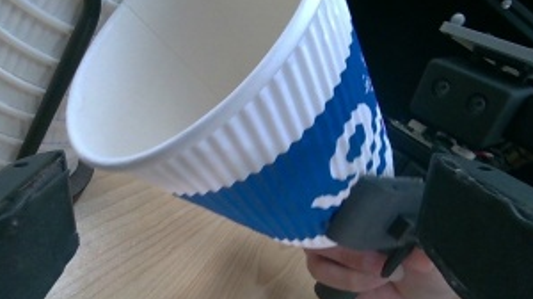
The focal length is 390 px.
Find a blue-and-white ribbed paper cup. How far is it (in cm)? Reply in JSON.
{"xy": [256, 98], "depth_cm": 7.2}
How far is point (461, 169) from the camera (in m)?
0.076
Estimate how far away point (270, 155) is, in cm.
8.5
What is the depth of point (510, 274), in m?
0.064
